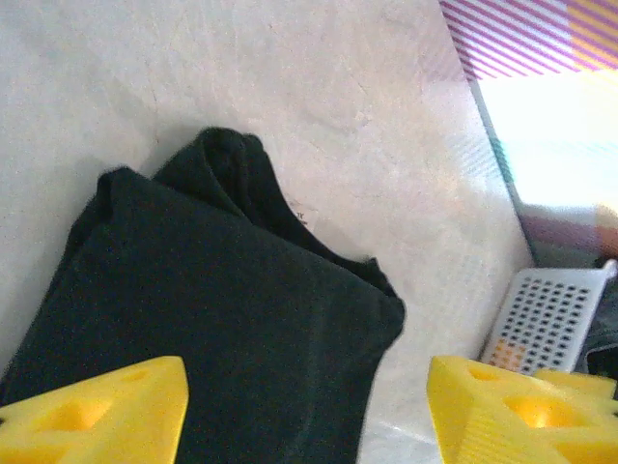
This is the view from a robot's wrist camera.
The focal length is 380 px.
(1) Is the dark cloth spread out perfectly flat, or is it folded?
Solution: Folded and a bit rumpled
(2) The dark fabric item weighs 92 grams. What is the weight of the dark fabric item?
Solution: 92 grams
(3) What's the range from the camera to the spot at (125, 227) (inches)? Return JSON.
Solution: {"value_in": 6.0}
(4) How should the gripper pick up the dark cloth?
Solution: Pinch a raised fold of the fabric between the fingers and lift it gently.
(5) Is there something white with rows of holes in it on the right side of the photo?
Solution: Yes, a white item with rows of holes is at the right.
